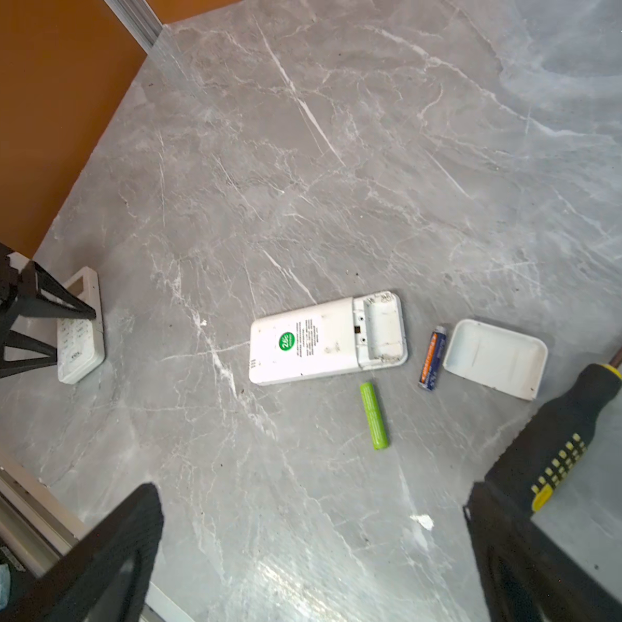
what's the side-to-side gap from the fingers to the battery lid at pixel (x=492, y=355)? Roughly 12 cm right.
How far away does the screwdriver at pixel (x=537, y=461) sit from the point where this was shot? Depth: 18 cm.
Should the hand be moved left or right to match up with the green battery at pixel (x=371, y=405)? Confirmed: right.
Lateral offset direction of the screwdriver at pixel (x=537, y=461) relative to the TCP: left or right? Right!
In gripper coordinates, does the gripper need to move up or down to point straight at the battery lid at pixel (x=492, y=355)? It's down.
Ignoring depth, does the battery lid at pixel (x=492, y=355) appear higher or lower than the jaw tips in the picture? The battery lid at pixel (x=492, y=355) is higher in the picture.
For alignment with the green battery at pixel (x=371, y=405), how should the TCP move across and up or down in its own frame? It's 4 cm right and 9 cm down.
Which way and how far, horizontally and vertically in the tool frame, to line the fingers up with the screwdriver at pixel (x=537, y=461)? It's 12 cm right and 6 cm down.
